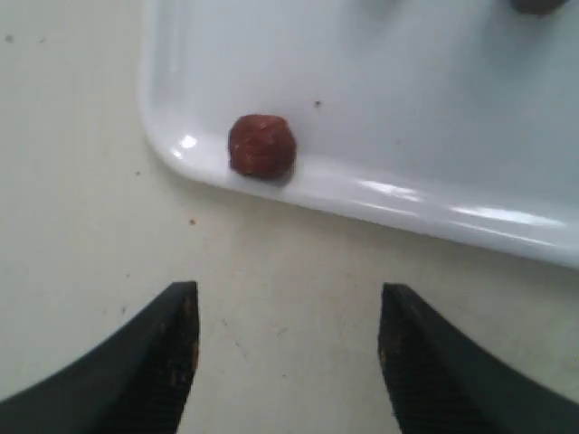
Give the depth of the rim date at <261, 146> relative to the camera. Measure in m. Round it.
approximately 0.17m
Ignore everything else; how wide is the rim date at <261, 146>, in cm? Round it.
approximately 3cm
